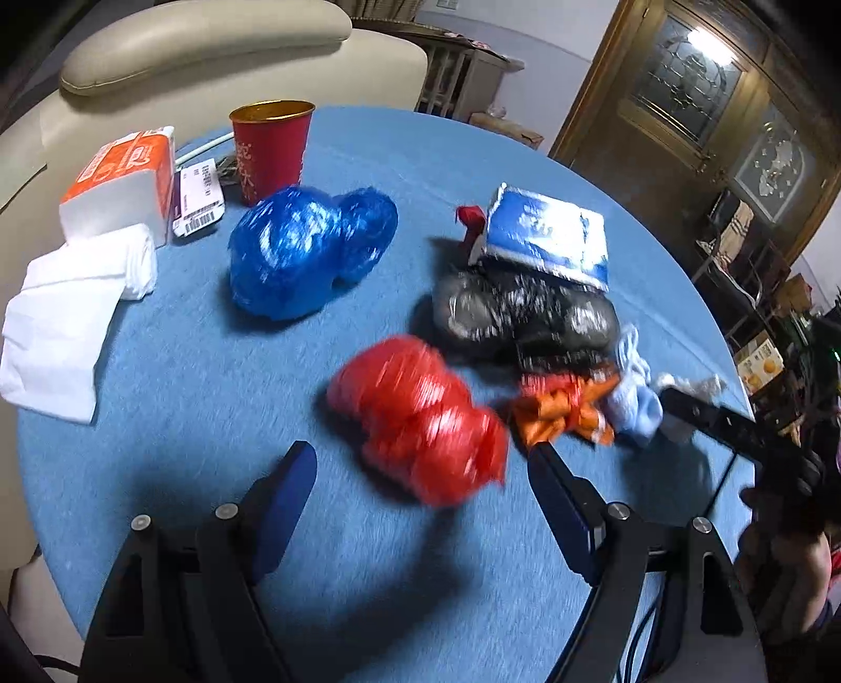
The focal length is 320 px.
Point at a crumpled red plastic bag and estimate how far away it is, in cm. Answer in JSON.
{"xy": [420, 420], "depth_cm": 11.3}
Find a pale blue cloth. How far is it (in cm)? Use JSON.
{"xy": [636, 394], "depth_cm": 15.3}
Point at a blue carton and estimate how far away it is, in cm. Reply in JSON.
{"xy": [546, 236], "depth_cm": 17.7}
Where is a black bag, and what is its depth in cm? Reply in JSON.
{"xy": [525, 314], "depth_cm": 16.1}
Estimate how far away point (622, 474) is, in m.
0.165
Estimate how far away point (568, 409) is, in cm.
15.2
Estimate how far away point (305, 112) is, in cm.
16.8
